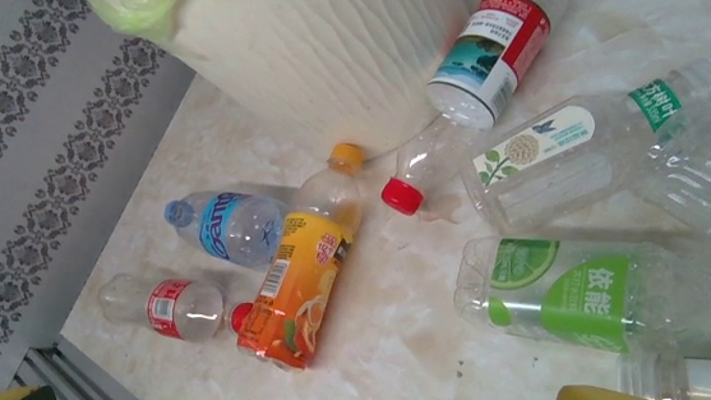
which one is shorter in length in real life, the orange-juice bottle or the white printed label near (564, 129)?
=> The white printed label
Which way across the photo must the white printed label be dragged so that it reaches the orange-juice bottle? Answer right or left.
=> Left
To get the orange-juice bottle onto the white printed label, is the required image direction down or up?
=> Up
